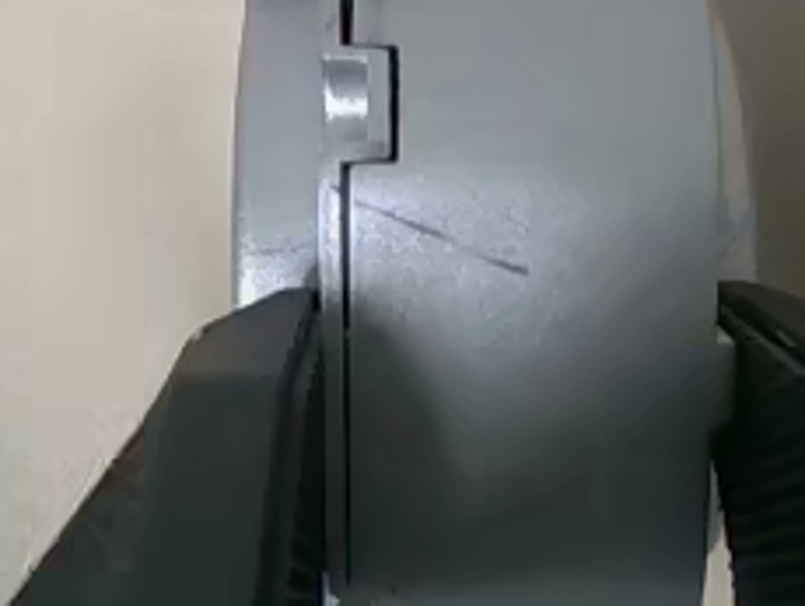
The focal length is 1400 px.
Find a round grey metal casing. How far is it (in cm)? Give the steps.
Position in the image: (481, 152)
Edges: (236, 271), (715, 271)
Size in pixels = 715 - 236 = 479 px
Real size ≈ 3.1 cm
Depth = focal length * real size / size in pixels = 1400 * 3.1 / 479 = 9.1 cm
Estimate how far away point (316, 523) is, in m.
0.081
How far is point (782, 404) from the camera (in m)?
0.078
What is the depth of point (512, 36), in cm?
8.6
